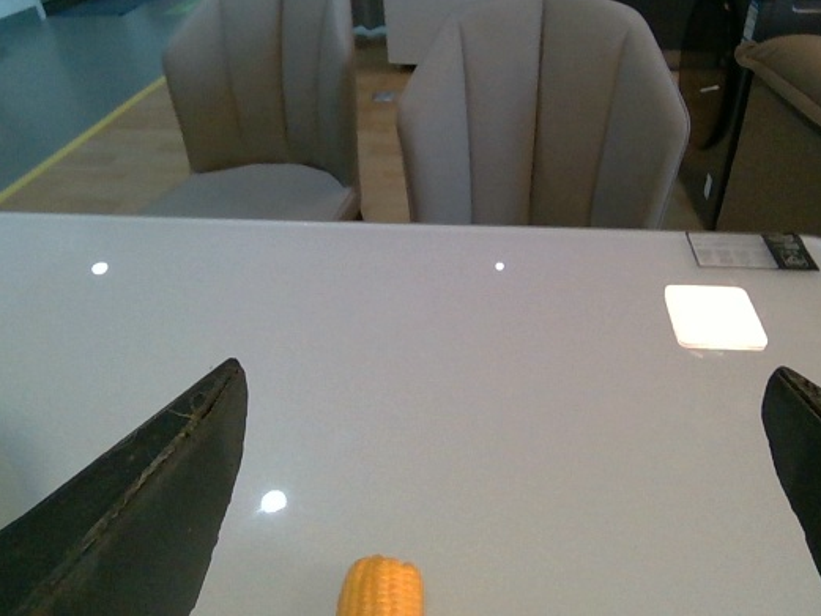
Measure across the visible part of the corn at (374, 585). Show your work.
True size ≈ 4.6 cm
Opposite edges: (344, 585), (421, 585)
Size in pixels = 421 − 344 = 77 px
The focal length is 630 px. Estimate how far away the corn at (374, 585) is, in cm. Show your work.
Depth = focal length × true size / size in pixels = 630 × 4.6 / 77 = 37.6 cm
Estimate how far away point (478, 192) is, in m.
1.065
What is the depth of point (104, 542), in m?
0.065
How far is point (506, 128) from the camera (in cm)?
103.2
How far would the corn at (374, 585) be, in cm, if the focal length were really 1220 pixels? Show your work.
Depth = focal length × true size / size in pixels = 1220 × 4.6 / 77 = 72.9 cm
